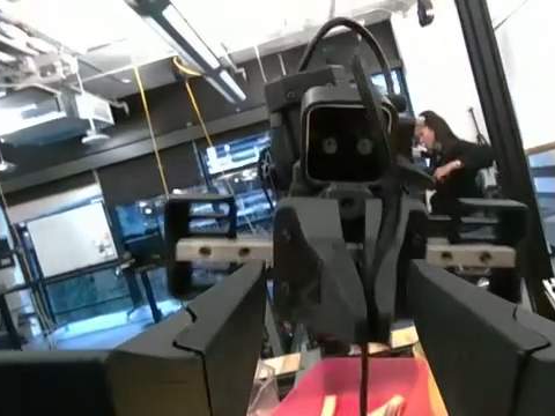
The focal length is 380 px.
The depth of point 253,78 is 4.54 metres.
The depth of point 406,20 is 4.47 metres.
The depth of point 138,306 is 4.72 metres.
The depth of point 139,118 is 4.64 metres.
